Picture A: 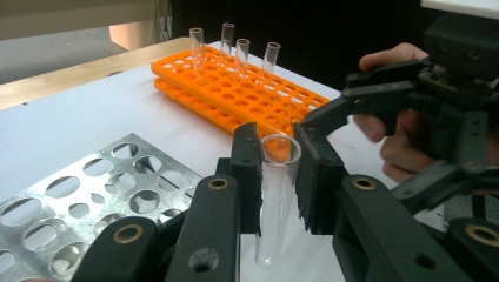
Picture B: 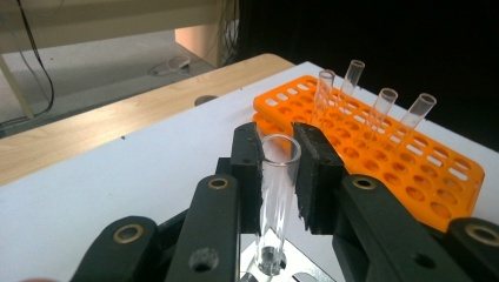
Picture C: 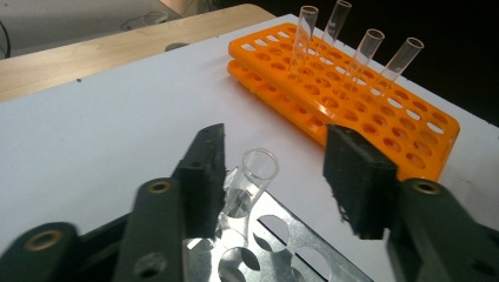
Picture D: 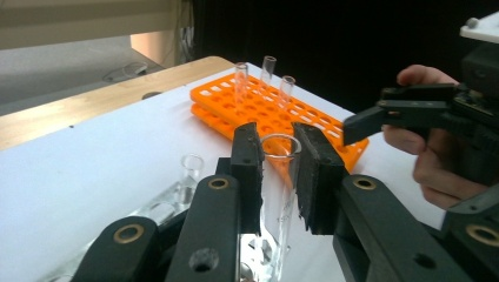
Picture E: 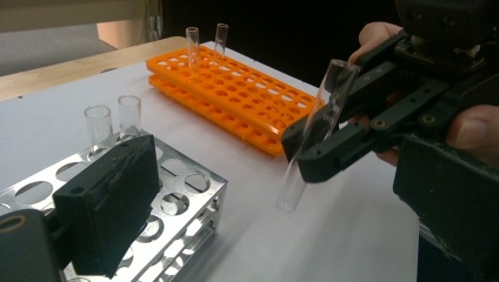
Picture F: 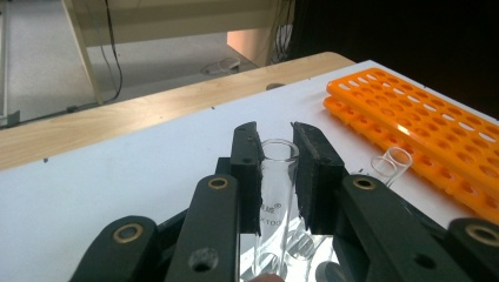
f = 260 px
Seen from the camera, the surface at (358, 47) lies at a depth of 1.220m.
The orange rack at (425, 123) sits 0.301m from the camera.
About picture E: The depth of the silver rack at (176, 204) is 0.175m.
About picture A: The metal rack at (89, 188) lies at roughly 0.163m from the camera.
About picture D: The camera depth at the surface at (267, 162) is 0.087m.
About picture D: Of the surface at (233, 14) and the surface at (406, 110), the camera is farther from the surface at (233, 14).
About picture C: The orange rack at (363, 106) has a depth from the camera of 0.257m.
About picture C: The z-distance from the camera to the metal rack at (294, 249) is 0.121m.
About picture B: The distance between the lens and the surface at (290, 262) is 0.147m.
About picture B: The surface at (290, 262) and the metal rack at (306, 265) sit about 0.010m from each other.
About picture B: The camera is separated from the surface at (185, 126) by 0.336m.
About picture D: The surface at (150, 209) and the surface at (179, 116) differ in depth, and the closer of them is the surface at (150, 209).
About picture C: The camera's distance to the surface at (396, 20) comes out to 0.873m.
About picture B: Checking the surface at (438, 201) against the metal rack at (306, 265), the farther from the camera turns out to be the surface at (438, 201).
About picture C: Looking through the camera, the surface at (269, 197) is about 0.137m away.
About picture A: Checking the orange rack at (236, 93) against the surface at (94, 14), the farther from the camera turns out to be the surface at (94, 14).
